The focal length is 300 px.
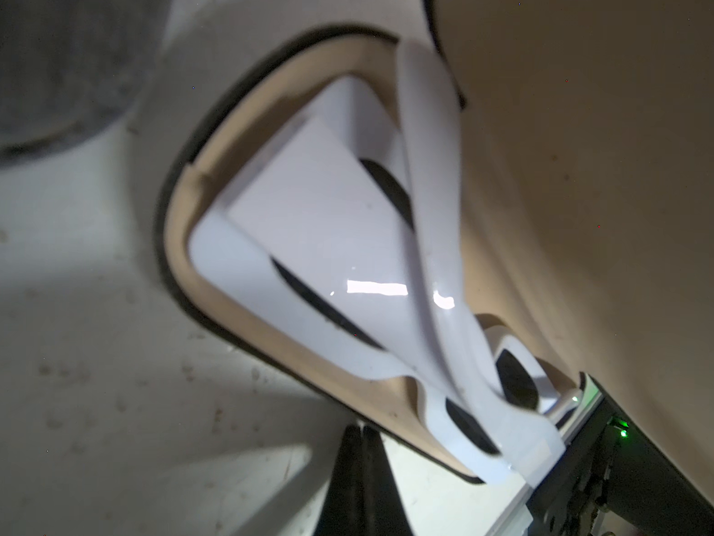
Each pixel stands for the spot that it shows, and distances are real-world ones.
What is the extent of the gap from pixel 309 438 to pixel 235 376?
3.0cm

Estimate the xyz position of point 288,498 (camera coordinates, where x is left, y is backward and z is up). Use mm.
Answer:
(19, -87, -61)

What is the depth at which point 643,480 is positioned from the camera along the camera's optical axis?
20.9cm

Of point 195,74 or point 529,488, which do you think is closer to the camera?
point 195,74

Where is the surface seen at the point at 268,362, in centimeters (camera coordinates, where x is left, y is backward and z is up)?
(2.2, -7.7, -2.2)

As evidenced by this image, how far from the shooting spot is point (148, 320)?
0.061 m

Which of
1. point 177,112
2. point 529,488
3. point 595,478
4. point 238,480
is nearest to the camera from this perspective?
point 177,112

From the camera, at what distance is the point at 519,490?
0.602 feet

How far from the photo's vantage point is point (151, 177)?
5.5cm

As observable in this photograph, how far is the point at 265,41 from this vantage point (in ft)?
0.197

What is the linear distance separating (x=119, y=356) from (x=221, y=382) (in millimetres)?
21

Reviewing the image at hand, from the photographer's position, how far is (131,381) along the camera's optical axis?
0.061 meters

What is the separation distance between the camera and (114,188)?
53 millimetres

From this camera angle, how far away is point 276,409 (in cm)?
8.1

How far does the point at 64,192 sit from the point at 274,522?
8.9 cm

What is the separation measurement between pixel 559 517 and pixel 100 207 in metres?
0.279

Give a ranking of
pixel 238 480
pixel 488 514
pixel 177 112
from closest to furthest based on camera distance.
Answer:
1. pixel 177 112
2. pixel 238 480
3. pixel 488 514

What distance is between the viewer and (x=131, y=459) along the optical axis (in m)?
0.063

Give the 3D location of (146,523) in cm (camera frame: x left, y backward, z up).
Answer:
(4.5, -6.7, -5.2)

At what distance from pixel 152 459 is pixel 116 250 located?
0.139 ft

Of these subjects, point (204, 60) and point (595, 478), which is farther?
point (595, 478)

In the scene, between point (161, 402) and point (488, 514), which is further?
point (488, 514)
